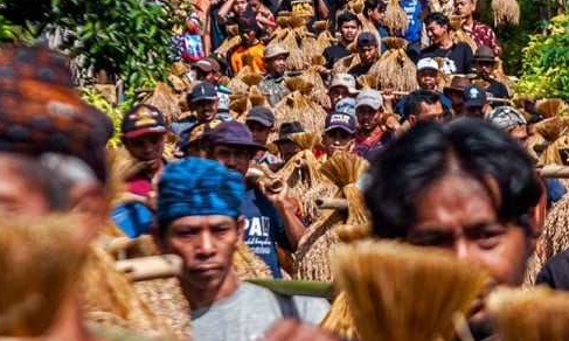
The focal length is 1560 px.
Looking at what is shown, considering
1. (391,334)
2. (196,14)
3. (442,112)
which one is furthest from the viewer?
(196,14)

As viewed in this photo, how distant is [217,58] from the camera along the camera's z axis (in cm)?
1982

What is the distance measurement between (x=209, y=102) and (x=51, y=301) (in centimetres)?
1000

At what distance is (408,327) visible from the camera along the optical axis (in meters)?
2.11

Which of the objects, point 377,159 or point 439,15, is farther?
point 439,15

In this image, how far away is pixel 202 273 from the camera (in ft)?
16.9

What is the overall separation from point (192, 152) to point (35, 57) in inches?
266

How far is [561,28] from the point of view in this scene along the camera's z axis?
15.1 m

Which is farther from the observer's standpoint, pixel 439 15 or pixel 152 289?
pixel 439 15

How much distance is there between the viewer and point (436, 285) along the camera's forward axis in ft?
6.87

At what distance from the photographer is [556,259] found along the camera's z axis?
13.8ft

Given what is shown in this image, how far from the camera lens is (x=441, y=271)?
2084 mm

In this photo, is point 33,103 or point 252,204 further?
point 252,204

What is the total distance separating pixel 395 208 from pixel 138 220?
3615mm

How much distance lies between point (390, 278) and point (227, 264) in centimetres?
318

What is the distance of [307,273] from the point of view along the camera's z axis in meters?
8.23

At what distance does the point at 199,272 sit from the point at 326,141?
19.6ft

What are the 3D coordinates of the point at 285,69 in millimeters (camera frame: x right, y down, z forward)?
(14, -1241, 19142)

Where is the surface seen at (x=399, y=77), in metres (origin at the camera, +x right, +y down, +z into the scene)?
(1.30, -1.06, 17.69)

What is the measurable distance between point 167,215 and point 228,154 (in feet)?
9.31

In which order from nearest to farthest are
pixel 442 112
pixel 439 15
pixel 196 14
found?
pixel 442 112 → pixel 439 15 → pixel 196 14

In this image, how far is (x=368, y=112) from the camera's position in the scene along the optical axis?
1230 cm

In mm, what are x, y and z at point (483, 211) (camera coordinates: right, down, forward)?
(381, 80, 2986)
